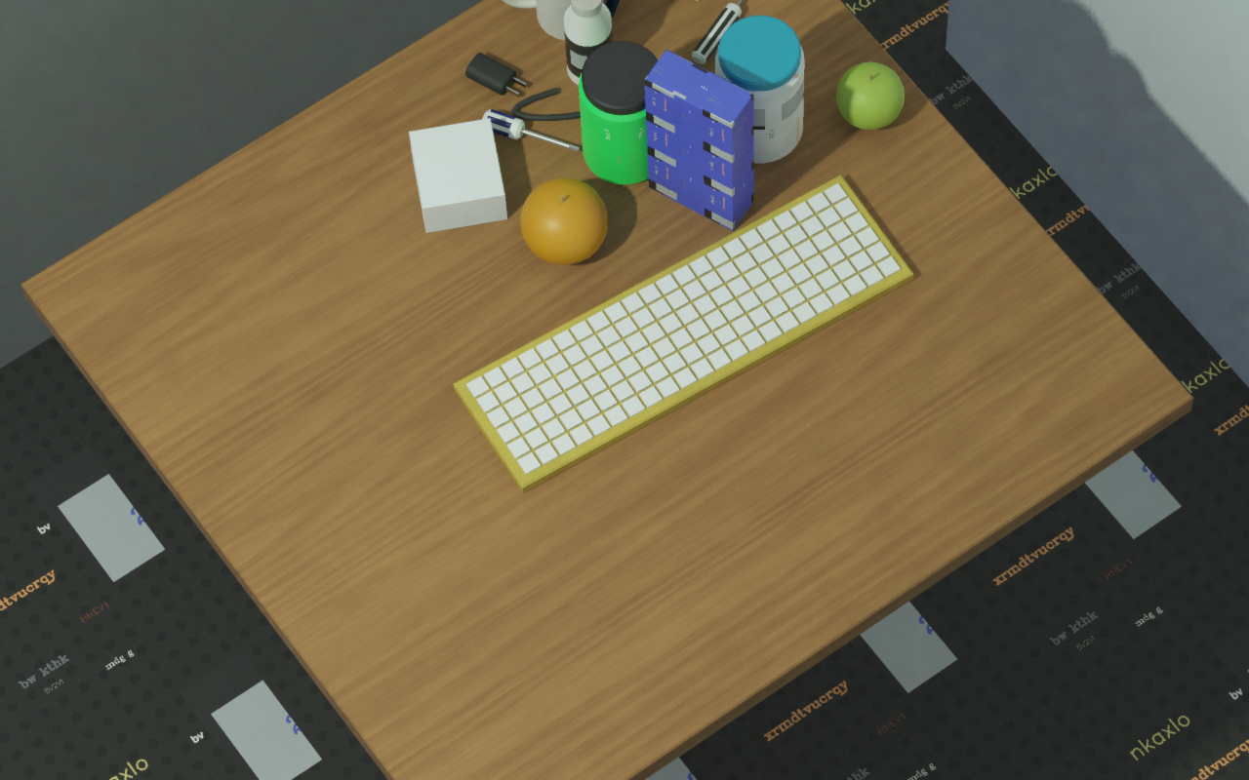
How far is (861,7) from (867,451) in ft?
3.844

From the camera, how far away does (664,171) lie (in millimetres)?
4250

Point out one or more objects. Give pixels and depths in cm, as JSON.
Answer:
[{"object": "screwdriver", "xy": [716, 33], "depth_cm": 435.6}, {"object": "bottle", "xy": [584, 32], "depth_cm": 426.7}]

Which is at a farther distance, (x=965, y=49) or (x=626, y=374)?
(x=965, y=49)

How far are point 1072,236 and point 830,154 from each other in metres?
0.817

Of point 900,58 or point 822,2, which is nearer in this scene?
point 822,2

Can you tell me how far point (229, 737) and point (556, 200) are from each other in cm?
89.4

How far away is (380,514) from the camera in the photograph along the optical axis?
13.587 feet

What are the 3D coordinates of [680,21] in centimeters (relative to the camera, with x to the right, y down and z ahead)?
(5.6, -36.5, 438.4)

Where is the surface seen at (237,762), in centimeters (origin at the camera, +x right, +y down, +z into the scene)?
(-41.8, 40.3, 478.7)

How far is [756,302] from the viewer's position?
421.6 cm

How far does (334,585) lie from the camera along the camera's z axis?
4.108 m

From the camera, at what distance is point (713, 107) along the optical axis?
161.55 inches

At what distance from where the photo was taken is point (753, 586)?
409.7 centimetres

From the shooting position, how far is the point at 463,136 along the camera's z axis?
4272 mm

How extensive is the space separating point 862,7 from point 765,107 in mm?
1031

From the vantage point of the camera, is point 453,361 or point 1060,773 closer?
point 453,361

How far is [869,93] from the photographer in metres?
4.272
